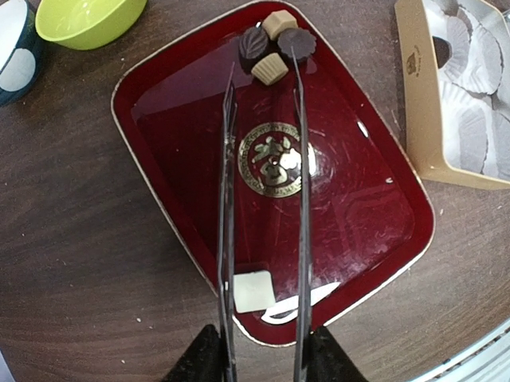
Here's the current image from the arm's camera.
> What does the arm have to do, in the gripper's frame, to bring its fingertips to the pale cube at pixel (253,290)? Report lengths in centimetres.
Go 0.7 cm left, 4.1 cm down and 6.9 cm forward.
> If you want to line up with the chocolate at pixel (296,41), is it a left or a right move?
I'd say right.
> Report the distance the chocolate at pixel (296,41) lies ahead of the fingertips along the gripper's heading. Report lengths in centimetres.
Still 14.7 cm.
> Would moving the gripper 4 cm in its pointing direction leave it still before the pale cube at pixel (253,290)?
Yes.
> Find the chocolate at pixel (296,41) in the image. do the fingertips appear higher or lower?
The fingertips are lower in the image.
